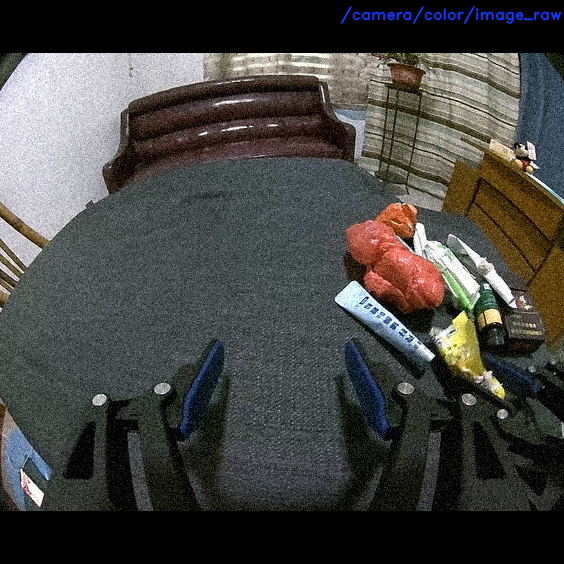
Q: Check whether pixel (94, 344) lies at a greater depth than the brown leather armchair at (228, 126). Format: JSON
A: {"estimate": false}
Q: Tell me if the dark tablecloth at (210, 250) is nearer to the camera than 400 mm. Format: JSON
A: {"estimate": true}
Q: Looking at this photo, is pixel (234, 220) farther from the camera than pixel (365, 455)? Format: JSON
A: {"estimate": true}
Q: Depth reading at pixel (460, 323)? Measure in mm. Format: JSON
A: {"estimate_mm": 125}
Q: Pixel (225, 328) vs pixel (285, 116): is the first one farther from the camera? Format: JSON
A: {"estimate": false}
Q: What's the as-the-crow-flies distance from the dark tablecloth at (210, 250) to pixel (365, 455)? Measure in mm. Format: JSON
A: {"estimate_mm": 213}
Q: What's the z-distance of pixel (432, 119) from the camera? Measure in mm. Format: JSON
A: {"estimate_mm": 1252}
